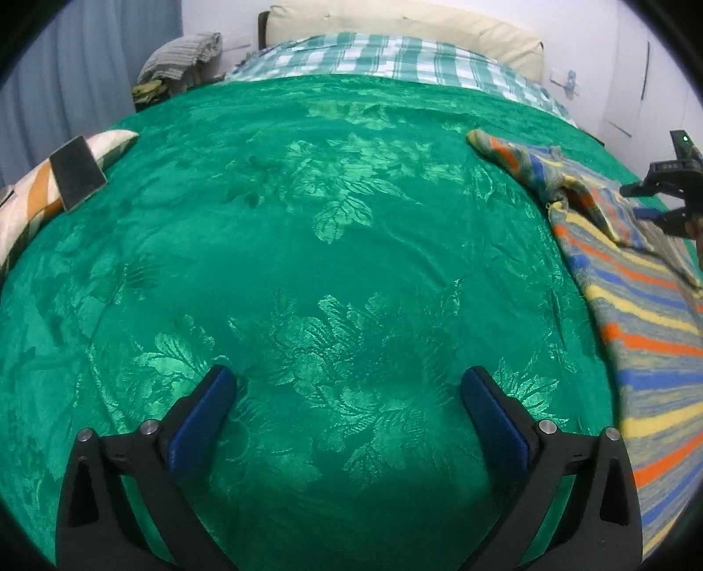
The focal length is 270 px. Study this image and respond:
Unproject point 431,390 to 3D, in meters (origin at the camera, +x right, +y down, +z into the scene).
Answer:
(0.030, 0.036, 0.088)

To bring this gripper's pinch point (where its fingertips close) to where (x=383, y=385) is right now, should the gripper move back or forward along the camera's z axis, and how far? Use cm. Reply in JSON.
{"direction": "back", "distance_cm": 4.1}

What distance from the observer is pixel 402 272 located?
122mm

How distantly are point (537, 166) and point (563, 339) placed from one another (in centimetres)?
16.7

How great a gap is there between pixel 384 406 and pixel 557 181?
8.70 inches

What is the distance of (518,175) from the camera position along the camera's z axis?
7.62 inches

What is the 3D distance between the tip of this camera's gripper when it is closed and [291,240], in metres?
0.067

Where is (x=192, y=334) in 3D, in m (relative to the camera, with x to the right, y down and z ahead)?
(-0.066, 0.019, 0.100)

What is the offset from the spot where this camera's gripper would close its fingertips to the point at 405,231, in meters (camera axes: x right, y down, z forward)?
(0.031, -0.066, 0.010)

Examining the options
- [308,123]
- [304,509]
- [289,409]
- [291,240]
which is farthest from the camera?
[308,123]

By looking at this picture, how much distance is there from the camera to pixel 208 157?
0.689 feet

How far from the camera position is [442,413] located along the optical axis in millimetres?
83

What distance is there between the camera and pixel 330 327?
10.4 cm

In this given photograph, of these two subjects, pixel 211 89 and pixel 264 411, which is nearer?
pixel 264 411

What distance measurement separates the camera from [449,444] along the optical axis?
7.6 centimetres

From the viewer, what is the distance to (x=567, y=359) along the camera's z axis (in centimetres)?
9.2

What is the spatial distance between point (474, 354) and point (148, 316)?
0.147 meters

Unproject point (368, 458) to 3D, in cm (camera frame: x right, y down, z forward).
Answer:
(0.7, 5.4, 7.4)

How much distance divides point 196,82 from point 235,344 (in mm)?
2139

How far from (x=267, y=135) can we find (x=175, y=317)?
21.7 cm

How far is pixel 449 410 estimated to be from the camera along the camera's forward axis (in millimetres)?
84

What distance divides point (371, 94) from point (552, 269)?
447 millimetres

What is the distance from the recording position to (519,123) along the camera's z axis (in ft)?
1.264

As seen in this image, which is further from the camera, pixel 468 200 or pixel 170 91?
pixel 170 91

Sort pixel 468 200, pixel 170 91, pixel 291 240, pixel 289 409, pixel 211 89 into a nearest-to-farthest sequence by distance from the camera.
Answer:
pixel 289 409
pixel 291 240
pixel 468 200
pixel 211 89
pixel 170 91

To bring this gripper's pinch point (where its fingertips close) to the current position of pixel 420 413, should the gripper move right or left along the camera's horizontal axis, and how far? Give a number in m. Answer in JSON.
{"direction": "right", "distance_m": 0.025}

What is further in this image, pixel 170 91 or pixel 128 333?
pixel 170 91
